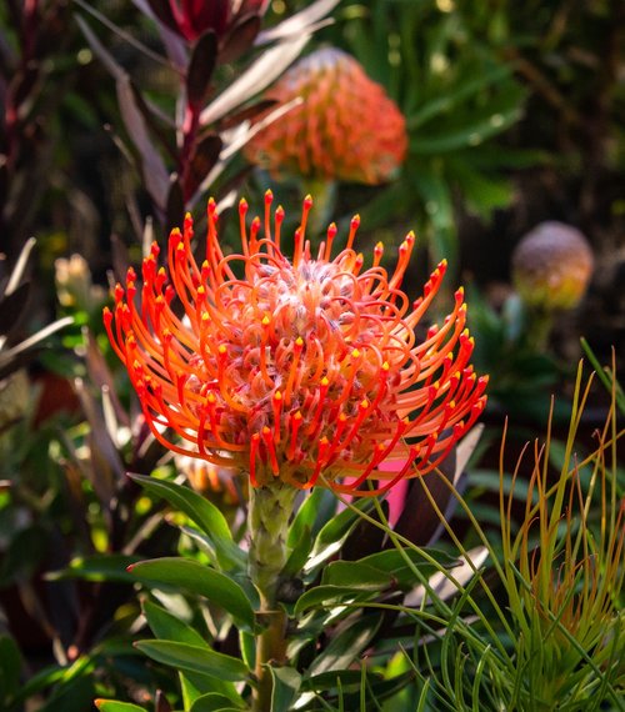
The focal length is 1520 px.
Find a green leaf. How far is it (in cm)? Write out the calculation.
Pixel: (198, 583)
Edges: (135, 563), (253, 608)
Size in the image = √((253 - 135)² + (608 - 563)²) = 126 px
Real size ≈ 3.6 cm
Distance = focal length × real size / size in the image = 1520 × 3.6 / 126 = 43.4 cm
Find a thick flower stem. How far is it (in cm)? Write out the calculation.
Pixel: (269, 577)
Edges: (266, 710), (274, 482)
Size in the image = √((274 - 266)² + (710 - 482)²) = 228 px
Real size ≈ 6.8 cm
Distance = focal length × real size / size in the image = 1520 × 6.8 / 228 = 45.3 cm
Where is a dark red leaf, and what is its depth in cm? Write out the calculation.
Pixel: (201, 68)
Edges: (193, 105), (210, 30)
Size in the image = √((210 - 193)² + (105 - 30)²) = 77 px
Real size ≈ 2.8 cm
Distance = focal length × real size / size in the image = 1520 × 2.8 / 77 = 55.3 cm
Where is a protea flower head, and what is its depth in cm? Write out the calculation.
Pixel: (295, 360)
Edges: (108, 311), (483, 409)
Size in the image = √((483 - 108)² + (409 - 311)²) = 388 px
Real size ≈ 10.9 cm
Distance = focal length × real size / size in the image = 1520 × 10.9 / 388 = 42.7 cm
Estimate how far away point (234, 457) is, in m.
0.430
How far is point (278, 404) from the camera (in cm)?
40.8
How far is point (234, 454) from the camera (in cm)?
43.2
